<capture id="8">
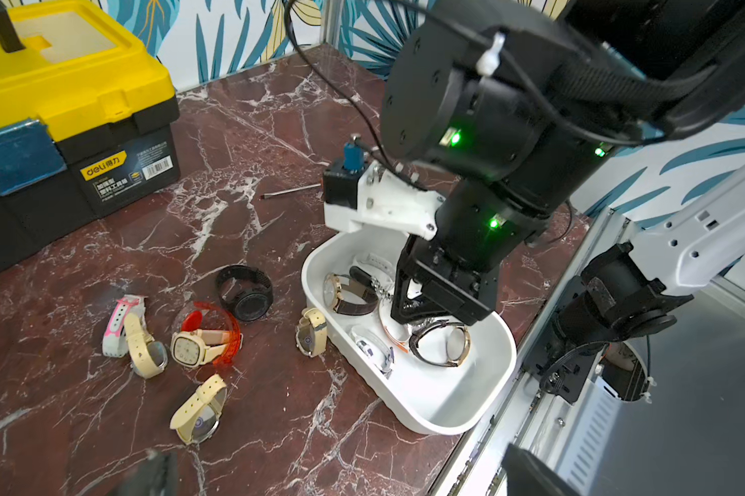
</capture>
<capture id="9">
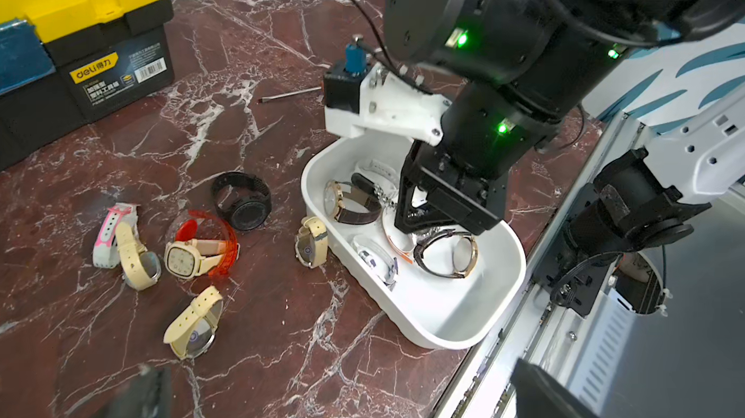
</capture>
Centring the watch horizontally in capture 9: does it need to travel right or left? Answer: Right.
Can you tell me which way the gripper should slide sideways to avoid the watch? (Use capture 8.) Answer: Right.
